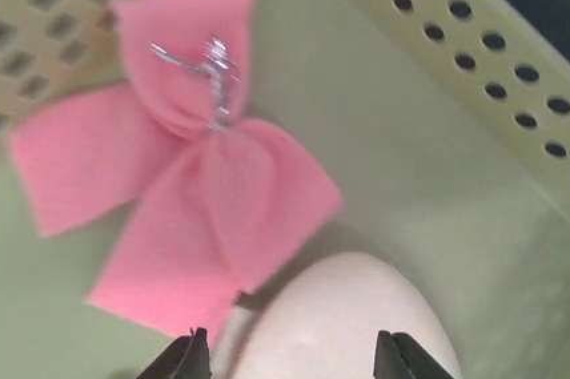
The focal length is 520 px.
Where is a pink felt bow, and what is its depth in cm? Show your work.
Pixel: (237, 196)
Edge pixels: (38, 226), (273, 125)
Size in pixels = √((273 − 38)² + (226 − 125)²) = 256 px
Physical size ≈ 7.9 cm
Distance from the camera = focal length × physical size / size in pixels = 520 × 7.9 / 256 = 16.0 cm
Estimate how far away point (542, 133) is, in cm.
18.0
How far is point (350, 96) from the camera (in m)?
0.189
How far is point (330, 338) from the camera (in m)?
0.158
